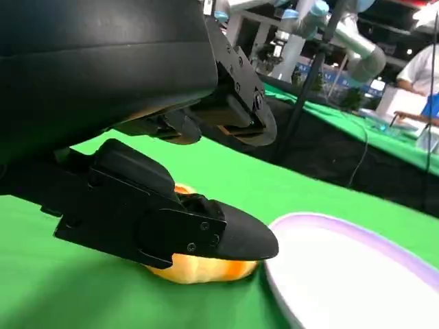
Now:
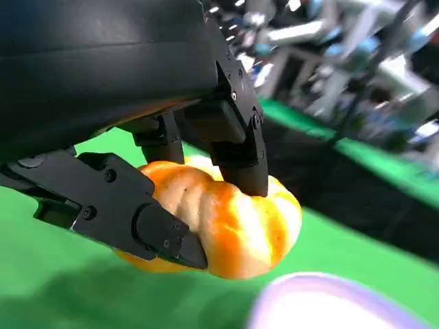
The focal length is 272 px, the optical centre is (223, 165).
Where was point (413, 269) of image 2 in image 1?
[377, 204]
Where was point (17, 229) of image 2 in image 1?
hidden
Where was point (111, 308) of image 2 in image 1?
hidden
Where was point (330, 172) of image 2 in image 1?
[298, 133]
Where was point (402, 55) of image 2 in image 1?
[352, 15]
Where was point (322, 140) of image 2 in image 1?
[290, 103]
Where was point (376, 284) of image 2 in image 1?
[350, 218]
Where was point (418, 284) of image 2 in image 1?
[381, 215]
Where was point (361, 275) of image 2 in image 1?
[338, 214]
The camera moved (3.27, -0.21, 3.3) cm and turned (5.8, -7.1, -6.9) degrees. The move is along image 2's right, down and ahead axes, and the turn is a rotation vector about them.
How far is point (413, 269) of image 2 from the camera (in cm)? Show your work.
In image 1: (377, 204)
Lens distortion: small
Without the rotation = (377, 204) rotated by (-5.8, 7.1, 6.9) degrees = (421, 260)
Shift in y = 260 - 269 = -9 px, too small to triangulate
Depth by eye ≈ 37.9 cm
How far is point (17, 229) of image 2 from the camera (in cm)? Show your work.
In image 1: hidden, so can't triangulate
Depth by eye ≈ 18.4 cm
